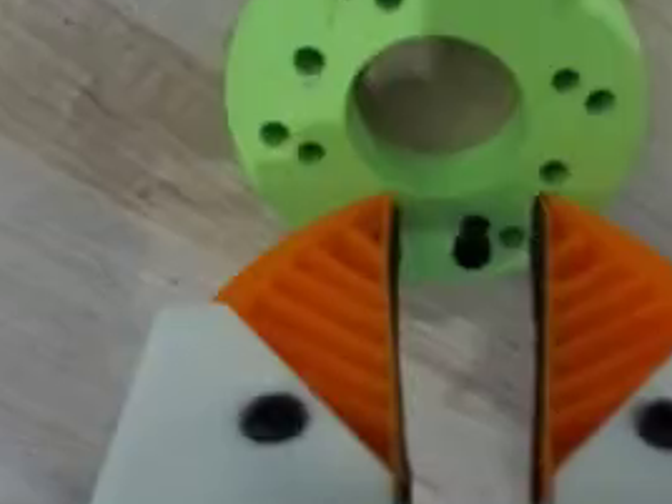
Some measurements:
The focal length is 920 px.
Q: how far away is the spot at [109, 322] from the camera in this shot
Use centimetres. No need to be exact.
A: 26cm.
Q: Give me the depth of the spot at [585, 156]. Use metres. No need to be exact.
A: 0.19m.
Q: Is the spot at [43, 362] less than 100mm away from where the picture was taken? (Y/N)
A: N.
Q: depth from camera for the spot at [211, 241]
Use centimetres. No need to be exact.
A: 24cm.
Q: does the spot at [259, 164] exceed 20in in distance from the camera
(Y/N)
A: N.
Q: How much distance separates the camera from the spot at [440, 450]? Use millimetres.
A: 273mm.
